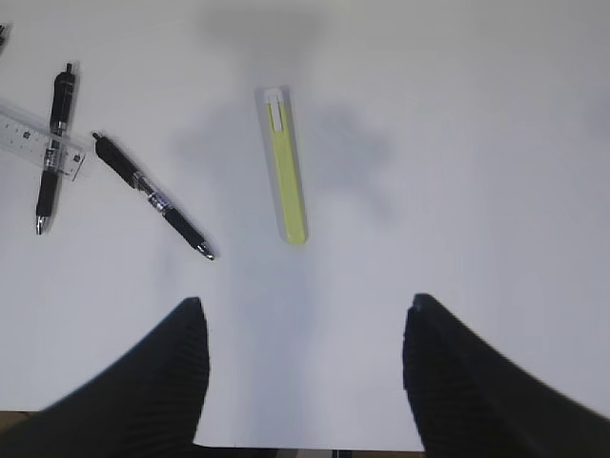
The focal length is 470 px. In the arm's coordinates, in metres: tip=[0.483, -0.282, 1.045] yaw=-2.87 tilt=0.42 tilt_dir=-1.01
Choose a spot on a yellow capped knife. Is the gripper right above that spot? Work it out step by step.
Yellow capped knife: at (287, 163)
Going straight down, the gripper lands at: (337, 233)
Error right in the picture: about -0.039 m
Error up in the picture: about 0.057 m
Picture right, in the arm's axes = (cos(yaw), sin(yaw)) = (cos(-2.87), sin(-2.87)) = (-0.963, -0.268)
Picture up, in the arm's axes = (-sin(yaw), cos(yaw)) = (0.268, -0.963)
Move = error right * picture right + error up * picture up = -0.039 * (-0.963, -0.268) + 0.057 * (0.268, -0.963) = (0.053, -0.044) m
Target = tip + move = (0.483, -0.282) + (0.053, -0.044) = (0.536, -0.326) m
Length of the move = sqrt(0.053^2 + (-0.044)^2) = 0.069 m
Lined up (within 0.02 m)? 0.069 >= 0.02, so no
